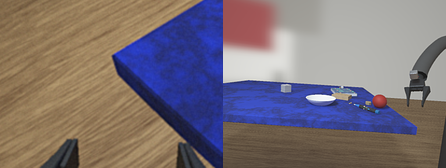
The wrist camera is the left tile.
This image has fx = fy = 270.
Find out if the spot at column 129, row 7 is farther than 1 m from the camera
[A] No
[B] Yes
[B] Yes
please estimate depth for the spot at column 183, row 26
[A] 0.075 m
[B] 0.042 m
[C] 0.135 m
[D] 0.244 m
[D] 0.244 m
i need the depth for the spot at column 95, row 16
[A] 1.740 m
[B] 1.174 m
[A] 1.740 m
